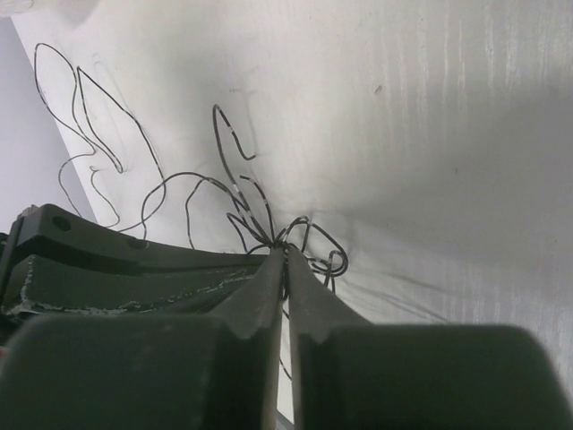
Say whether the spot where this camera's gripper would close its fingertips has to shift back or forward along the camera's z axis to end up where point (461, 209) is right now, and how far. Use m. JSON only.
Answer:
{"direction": "back", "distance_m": 0.038}

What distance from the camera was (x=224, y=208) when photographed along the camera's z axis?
9.31 inches

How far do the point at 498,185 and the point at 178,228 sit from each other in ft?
0.913

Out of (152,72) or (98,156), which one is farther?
(98,156)

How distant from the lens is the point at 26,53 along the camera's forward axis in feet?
2.033

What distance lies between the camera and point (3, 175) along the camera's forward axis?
0.628m

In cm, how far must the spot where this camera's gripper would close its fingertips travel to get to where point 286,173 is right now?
4.6

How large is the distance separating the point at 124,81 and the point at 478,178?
28.6 centimetres

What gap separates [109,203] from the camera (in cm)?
52.3

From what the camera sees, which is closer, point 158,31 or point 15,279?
point 15,279

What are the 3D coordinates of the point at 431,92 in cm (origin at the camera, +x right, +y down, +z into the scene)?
(4.3, -3.8, 10.4)

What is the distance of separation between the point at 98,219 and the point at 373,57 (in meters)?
0.685

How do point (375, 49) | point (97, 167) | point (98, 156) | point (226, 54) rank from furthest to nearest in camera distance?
point (97, 167)
point (98, 156)
point (226, 54)
point (375, 49)

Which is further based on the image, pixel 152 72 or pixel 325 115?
pixel 152 72

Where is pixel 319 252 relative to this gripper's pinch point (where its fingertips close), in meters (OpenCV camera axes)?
(0.017, -0.001, 0.026)

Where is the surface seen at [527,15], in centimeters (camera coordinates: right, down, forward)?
(5.6, -4.8, 8.1)

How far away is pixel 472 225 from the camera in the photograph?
11.0 cm

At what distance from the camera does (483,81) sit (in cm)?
9.3

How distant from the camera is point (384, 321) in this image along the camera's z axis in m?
0.159

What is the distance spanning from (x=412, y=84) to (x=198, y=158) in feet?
0.538

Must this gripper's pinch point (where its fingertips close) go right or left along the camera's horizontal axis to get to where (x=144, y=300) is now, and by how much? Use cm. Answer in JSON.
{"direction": "left", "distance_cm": 5.9}

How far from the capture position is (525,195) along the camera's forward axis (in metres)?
0.096

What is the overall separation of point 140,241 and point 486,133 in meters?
0.151

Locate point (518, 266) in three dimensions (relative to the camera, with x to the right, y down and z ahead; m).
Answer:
(0.070, 0.014, 0.104)

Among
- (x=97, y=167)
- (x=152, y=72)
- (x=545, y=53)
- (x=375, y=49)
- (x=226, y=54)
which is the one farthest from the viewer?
(x=97, y=167)

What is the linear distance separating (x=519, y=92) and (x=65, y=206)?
0.794 m

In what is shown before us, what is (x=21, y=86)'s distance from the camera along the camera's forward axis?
62.2 cm
